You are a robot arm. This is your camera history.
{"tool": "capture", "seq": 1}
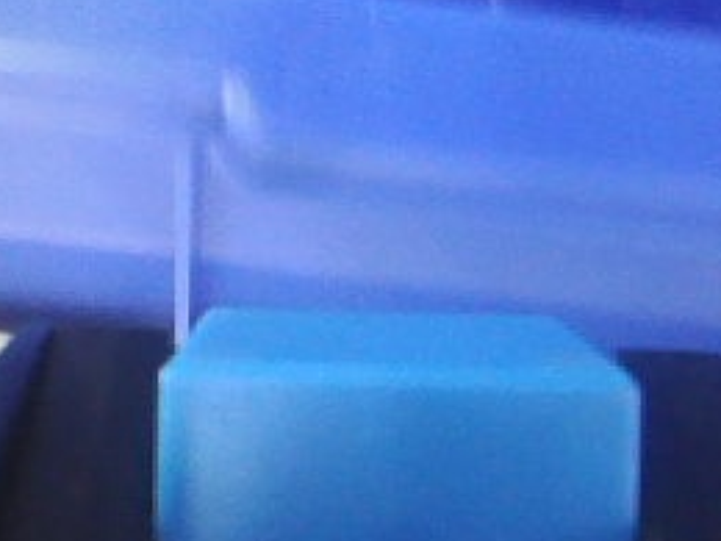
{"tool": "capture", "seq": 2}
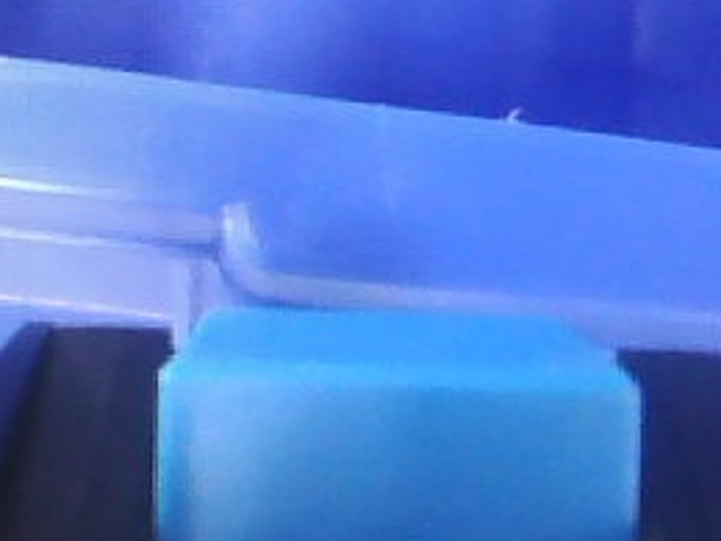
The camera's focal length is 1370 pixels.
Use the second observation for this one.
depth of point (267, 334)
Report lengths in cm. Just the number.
10.2
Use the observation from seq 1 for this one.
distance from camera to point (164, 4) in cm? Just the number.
16.7
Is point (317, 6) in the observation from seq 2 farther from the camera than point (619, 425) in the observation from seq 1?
Yes
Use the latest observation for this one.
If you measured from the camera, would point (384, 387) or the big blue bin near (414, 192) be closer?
point (384, 387)
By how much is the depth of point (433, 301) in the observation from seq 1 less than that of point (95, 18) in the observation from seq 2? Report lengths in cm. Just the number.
6.6
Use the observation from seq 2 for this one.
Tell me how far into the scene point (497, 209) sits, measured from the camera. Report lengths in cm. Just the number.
16.0
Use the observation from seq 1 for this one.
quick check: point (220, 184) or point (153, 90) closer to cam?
point (153, 90)
